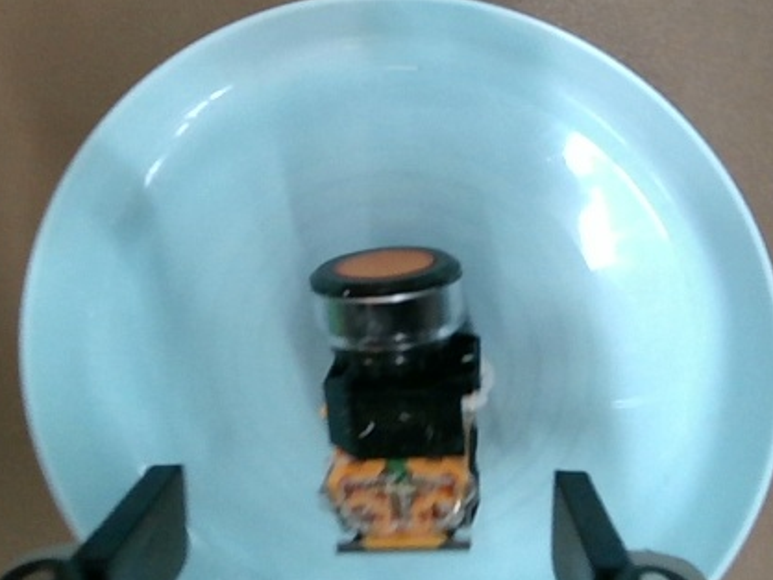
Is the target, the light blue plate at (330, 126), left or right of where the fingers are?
I'd say left.
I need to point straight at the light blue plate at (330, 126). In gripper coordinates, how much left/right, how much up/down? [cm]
Go 1 centimeter left and 8 centimeters up.
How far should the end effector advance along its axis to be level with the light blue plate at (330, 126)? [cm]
2 centimeters along the approach axis.
